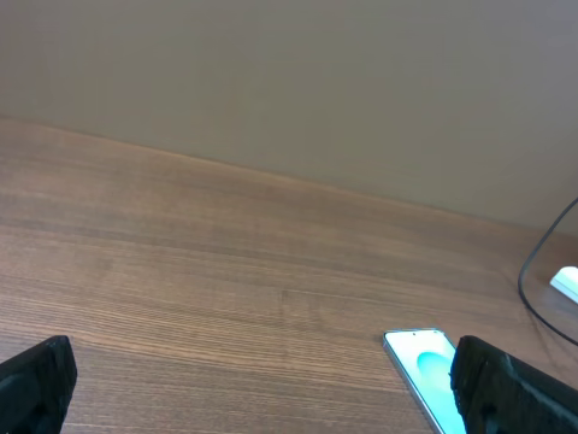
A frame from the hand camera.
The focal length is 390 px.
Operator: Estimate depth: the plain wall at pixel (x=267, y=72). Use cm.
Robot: 55.7 cm
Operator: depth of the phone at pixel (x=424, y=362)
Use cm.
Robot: 34.7 cm
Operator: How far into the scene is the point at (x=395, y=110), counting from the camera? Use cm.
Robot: 60.2 cm
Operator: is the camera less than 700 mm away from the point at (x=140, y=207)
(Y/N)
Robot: Y
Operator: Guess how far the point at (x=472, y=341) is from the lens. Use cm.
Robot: 9.1 cm
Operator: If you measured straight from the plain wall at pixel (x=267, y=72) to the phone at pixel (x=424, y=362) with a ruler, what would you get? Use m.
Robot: 0.421 m
